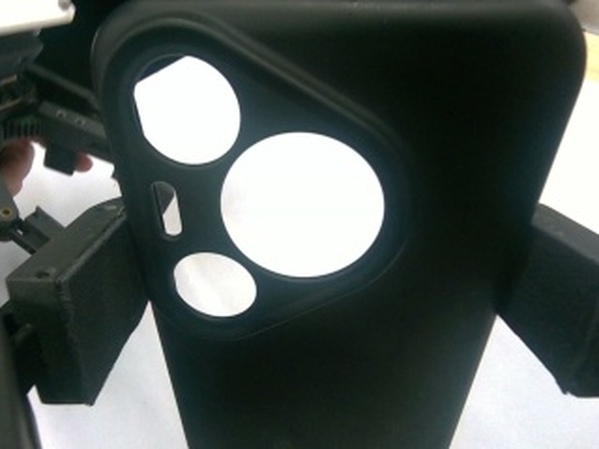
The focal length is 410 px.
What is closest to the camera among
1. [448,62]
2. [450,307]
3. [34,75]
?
[448,62]

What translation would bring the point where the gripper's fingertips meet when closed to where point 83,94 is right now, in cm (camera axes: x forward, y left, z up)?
(11.8, 13.0, 8.4)

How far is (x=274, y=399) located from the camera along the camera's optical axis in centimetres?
9.5

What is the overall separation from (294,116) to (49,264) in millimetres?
47

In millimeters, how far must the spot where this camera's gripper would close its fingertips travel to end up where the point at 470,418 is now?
161

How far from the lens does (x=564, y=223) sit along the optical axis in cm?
8.2

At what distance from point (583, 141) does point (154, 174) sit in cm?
34.3

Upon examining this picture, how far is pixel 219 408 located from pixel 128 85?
7.5 centimetres

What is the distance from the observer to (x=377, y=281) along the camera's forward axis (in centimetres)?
8.3

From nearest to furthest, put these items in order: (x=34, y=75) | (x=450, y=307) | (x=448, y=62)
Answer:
(x=448, y=62) < (x=450, y=307) < (x=34, y=75)

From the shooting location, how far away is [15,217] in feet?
0.590

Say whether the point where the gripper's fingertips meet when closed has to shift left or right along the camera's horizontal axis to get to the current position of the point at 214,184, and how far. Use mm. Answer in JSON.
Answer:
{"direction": "left", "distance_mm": 21}

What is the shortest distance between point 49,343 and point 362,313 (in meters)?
0.058

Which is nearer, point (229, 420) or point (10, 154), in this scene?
point (229, 420)

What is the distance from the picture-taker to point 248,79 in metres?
0.067

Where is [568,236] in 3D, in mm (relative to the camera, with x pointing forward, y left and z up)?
(77, -50, -2)

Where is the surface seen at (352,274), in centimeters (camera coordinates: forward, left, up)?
(8.4, -1.1, -1.0)

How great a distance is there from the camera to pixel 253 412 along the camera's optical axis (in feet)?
0.318

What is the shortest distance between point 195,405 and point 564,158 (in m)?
0.319

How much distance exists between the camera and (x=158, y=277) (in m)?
0.085

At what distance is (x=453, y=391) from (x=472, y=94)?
71mm

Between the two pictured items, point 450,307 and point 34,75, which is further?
point 34,75

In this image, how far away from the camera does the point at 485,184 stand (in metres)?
0.073

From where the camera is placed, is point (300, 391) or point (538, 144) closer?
point (538, 144)

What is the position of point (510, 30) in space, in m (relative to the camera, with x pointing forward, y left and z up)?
(0.063, -0.032, 0.029)

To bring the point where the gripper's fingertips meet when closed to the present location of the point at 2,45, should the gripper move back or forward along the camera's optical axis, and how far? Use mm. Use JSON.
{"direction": "forward", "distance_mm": 59}

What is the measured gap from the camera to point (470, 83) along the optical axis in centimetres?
6.5
